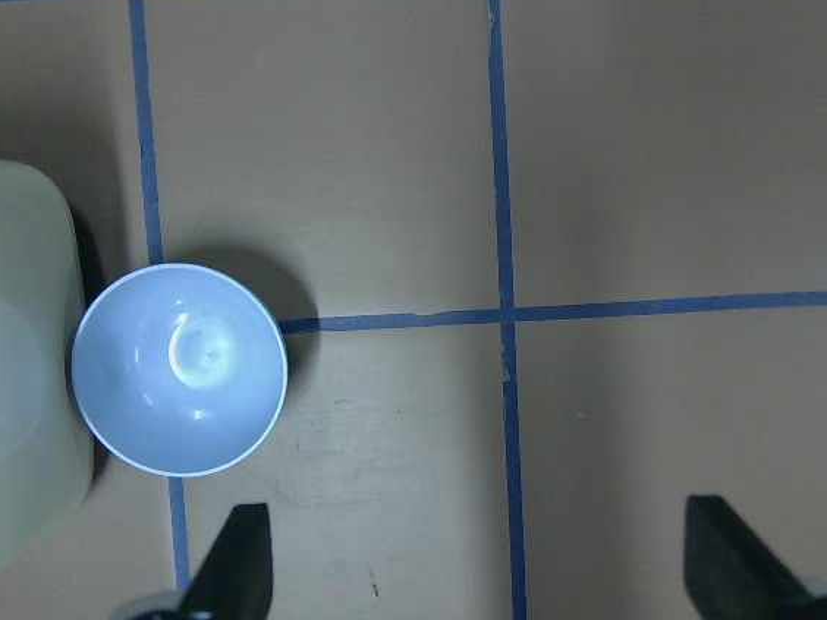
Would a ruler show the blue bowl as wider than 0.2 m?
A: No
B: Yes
A
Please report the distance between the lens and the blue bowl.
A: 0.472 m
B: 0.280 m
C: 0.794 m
A
